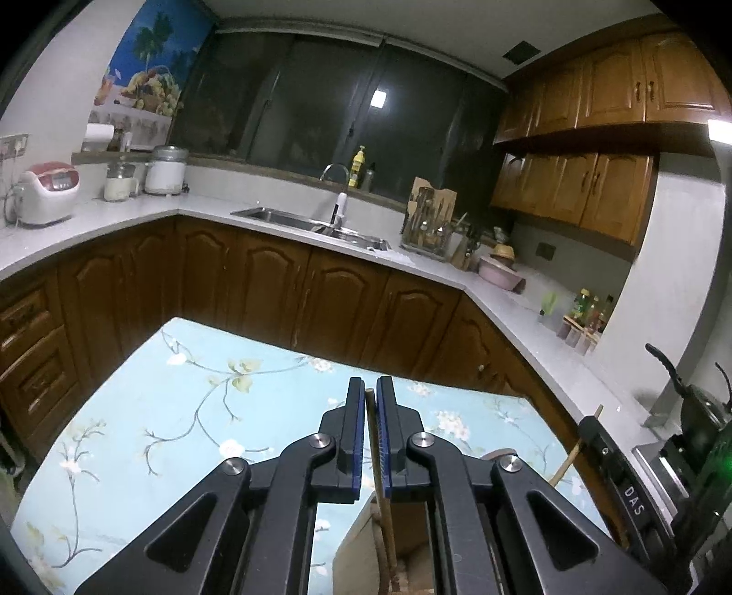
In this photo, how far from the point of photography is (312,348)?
1331 mm

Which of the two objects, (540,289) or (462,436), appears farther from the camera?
(540,289)

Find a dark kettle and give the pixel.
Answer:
[699,412]

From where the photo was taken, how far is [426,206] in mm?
1461

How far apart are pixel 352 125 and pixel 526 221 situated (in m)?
1.341

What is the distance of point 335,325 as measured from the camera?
129.0cm

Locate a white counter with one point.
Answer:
(516, 298)

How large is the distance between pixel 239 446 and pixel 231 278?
1.073 meters

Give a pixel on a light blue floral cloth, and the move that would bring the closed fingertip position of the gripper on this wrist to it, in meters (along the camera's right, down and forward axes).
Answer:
(192,412), offset (-0.195, 0.076, 0.126)

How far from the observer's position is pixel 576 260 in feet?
3.935

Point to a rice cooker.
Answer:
(48, 192)

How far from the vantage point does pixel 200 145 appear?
1454mm

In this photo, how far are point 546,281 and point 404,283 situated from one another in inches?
35.46

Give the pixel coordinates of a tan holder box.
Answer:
[355,547]

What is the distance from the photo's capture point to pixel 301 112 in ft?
4.837

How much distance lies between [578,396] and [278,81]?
7.357ft

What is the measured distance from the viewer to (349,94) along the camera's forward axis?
4.755 feet

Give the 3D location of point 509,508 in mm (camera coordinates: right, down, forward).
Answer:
(35, 48, 51)

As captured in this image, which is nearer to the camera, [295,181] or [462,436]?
[462,436]

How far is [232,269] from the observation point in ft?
3.753

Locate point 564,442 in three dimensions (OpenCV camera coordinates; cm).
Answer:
(47.3, 31.5, 50.9)

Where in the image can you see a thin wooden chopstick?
(378, 458)

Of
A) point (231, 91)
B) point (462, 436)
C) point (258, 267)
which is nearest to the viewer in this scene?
point (462, 436)
